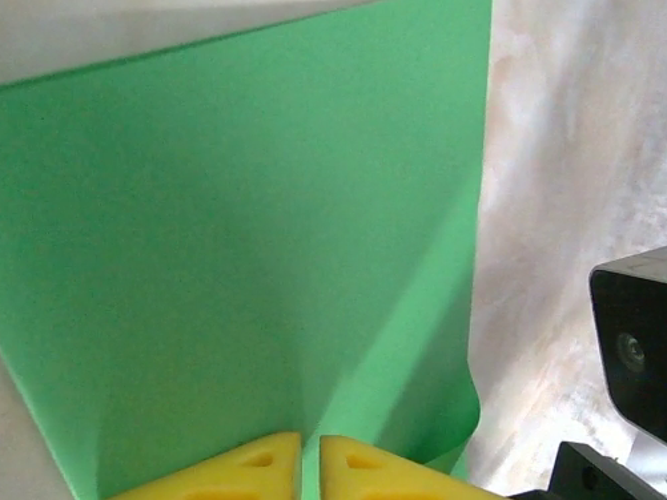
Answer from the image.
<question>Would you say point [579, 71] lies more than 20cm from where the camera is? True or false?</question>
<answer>False</answer>
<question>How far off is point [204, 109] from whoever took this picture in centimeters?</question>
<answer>6.1cm.</answer>
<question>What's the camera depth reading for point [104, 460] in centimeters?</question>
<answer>I'd say 6.4cm.</answer>
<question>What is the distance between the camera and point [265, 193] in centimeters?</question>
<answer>I'd say 7.2cm.</answer>
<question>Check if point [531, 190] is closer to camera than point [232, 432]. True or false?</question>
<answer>False</answer>
